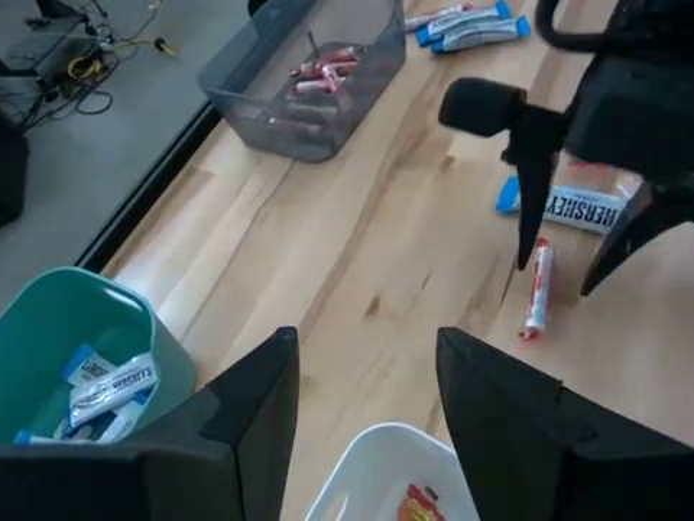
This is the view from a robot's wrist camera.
The distance between the lens and the teal bin at (x=2, y=395) is 353 mm.
Along the gripper's pointing direction, the smooth white plastic bin at (x=395, y=456) lies ahead of the fingertips by 86 mm.
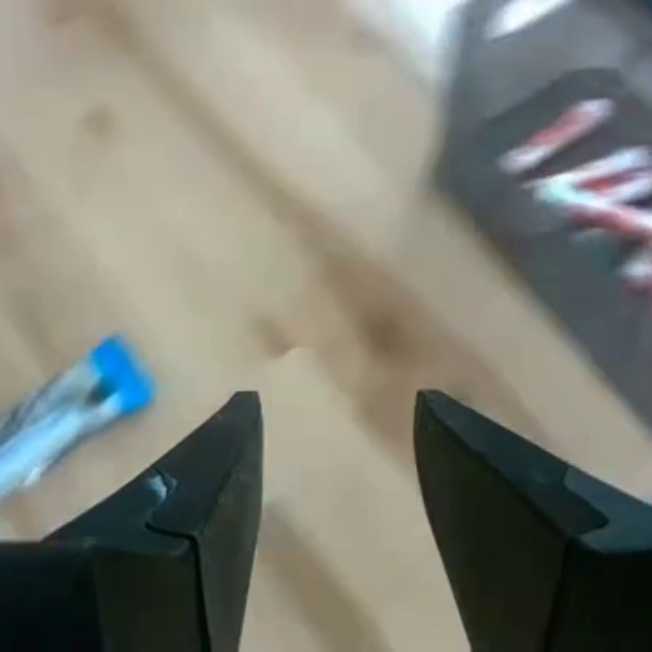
The distance between the lens and the red-and-white candy stick at (x=640, y=225) is 243 mm.
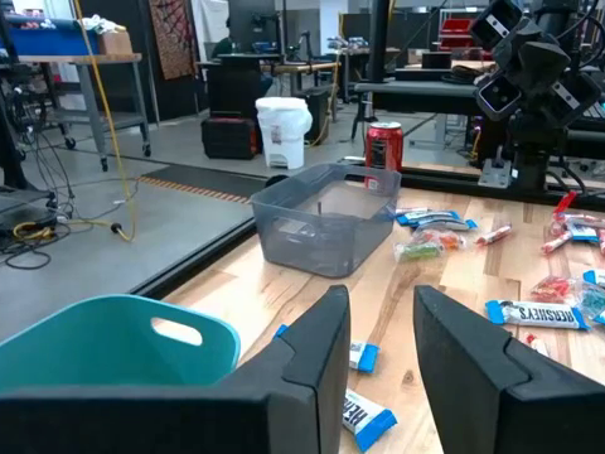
The distance between the lens and the candy at (x=522, y=313) is 400 mm.
